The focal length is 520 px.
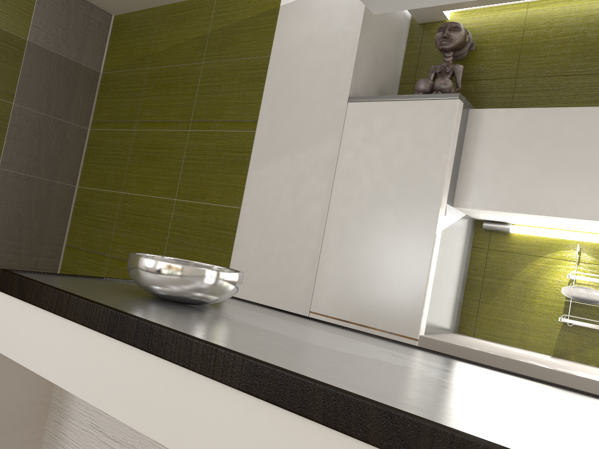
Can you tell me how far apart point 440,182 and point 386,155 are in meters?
0.28

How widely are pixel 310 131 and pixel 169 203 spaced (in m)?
1.02

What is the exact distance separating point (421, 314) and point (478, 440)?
1492mm

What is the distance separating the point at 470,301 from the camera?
243 centimetres

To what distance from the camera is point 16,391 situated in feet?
4.56

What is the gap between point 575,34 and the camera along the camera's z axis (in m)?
2.35

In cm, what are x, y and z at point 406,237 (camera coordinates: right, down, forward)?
(45, 5, 216)

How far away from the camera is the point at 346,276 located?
2.30 m

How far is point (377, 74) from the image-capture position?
2630 mm

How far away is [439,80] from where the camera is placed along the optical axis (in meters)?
2.39

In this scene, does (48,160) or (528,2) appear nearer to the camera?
(528,2)

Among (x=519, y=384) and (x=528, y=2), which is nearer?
(x=519, y=384)

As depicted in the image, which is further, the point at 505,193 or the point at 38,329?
the point at 505,193

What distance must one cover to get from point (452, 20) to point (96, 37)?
2.41m

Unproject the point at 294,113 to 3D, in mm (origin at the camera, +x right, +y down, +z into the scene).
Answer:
(-25, -558, 2611)

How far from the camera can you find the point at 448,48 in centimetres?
248

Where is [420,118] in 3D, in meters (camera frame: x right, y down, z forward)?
(0.51, -0.45, 2.21)

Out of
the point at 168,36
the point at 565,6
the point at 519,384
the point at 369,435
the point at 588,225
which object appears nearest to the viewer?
the point at 369,435

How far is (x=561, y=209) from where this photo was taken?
1.96 m

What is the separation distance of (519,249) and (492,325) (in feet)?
1.20

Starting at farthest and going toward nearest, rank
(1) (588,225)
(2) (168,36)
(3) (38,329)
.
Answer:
(2) (168,36), (1) (588,225), (3) (38,329)

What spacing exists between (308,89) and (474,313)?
1338 millimetres

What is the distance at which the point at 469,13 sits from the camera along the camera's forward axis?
8.72ft
